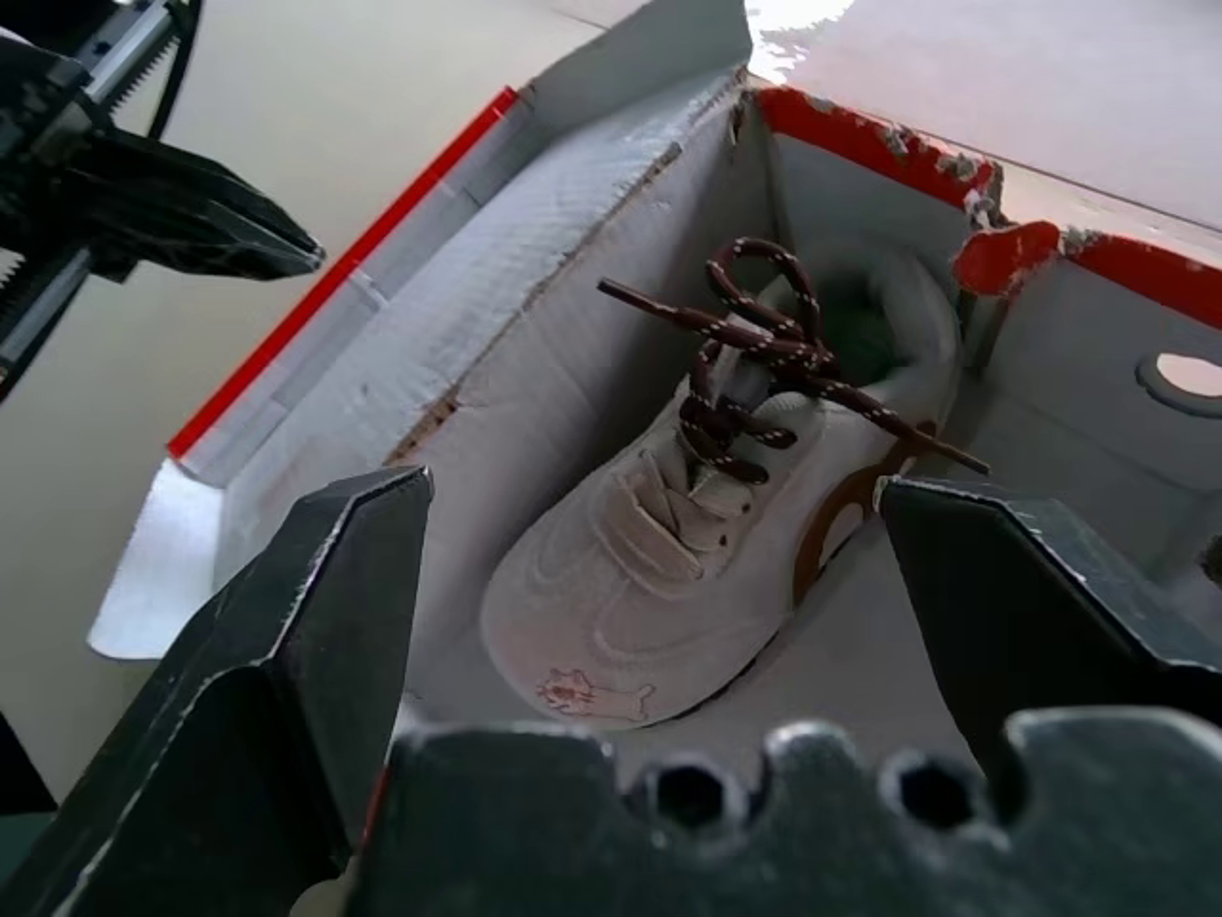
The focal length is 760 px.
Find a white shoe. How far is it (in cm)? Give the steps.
Pixel: (652, 583)
Edges: (484, 639), (919, 263)
Size in pixels = √((919 − 484)² + (639 − 263)²) = 575 px
Actual size ≈ 14.7 cm
Depth = focal length × actual size ÷ size in pixels = 760 × 14.7 ÷ 575 = 19.4 cm
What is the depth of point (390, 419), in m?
0.18
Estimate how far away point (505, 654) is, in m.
0.20
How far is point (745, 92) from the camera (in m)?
0.20
